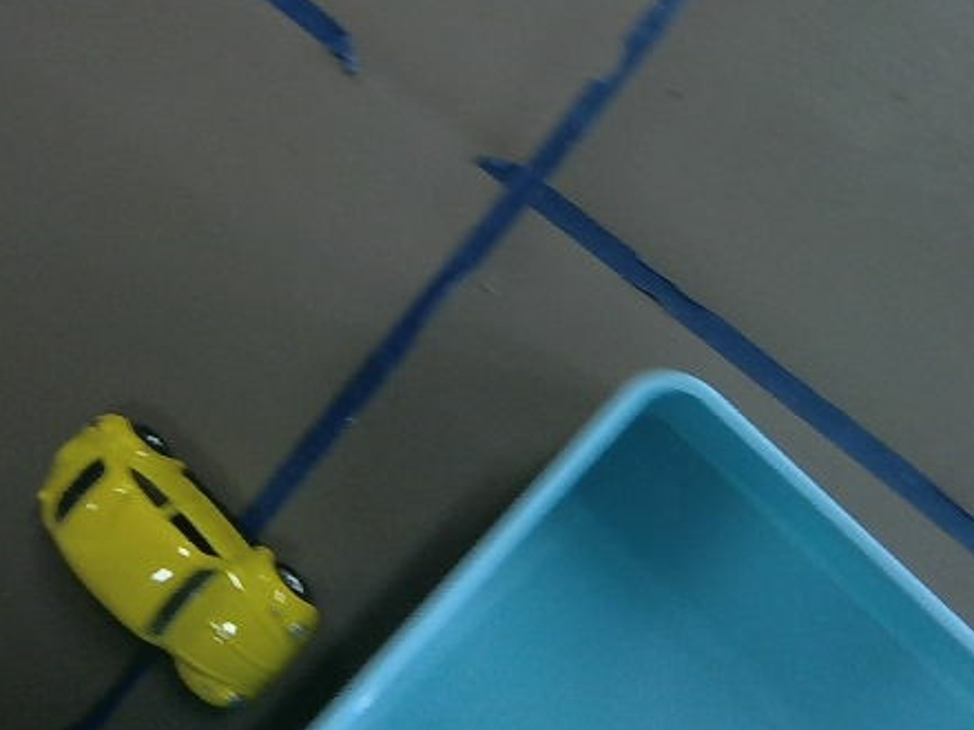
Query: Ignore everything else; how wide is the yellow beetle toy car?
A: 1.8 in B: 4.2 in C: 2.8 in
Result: A
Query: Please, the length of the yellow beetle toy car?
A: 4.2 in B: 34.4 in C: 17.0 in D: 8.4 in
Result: A
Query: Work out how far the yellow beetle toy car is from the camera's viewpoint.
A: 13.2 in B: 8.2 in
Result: A
